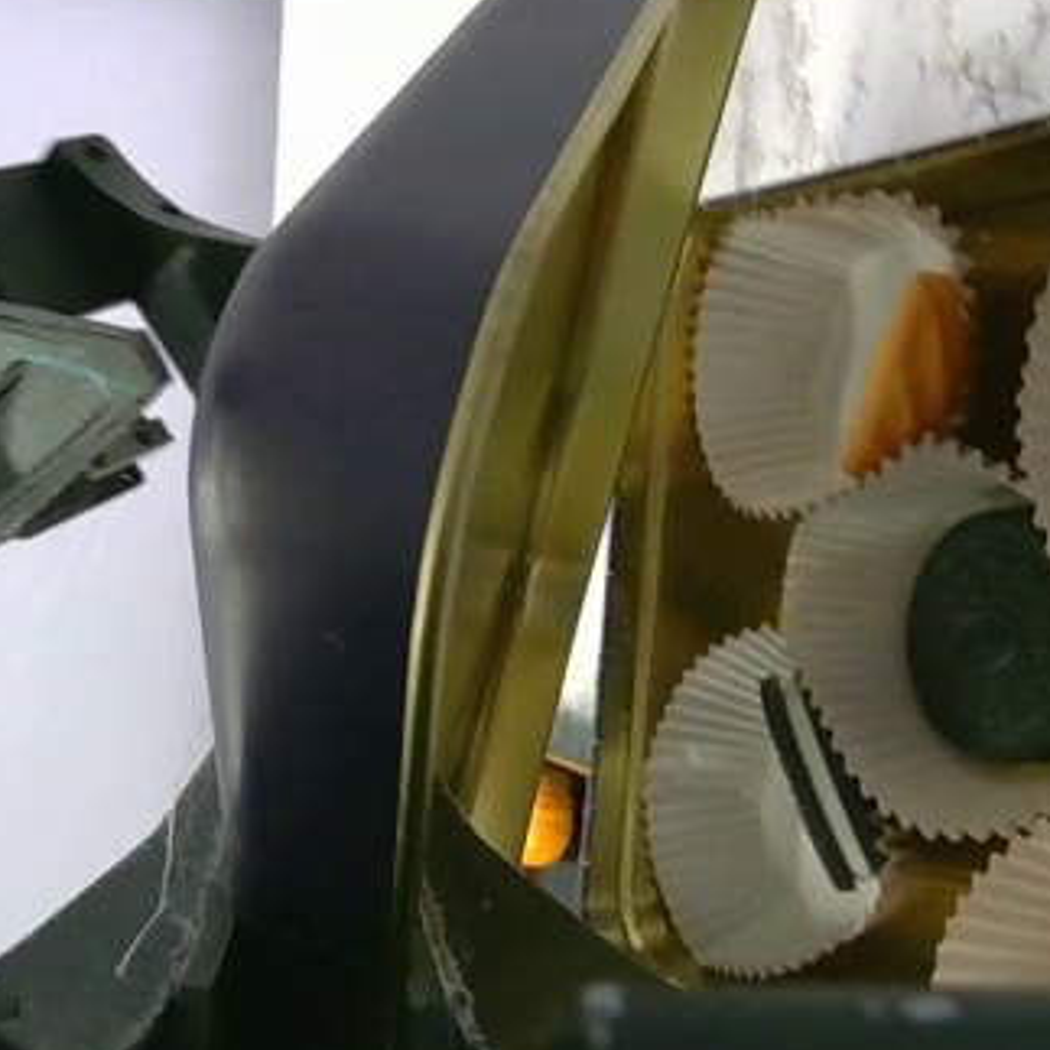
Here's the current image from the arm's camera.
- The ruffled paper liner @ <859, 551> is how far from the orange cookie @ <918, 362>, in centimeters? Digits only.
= 4
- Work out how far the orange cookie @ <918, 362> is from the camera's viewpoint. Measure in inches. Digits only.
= 9
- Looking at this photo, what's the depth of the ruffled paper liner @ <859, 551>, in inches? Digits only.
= 10
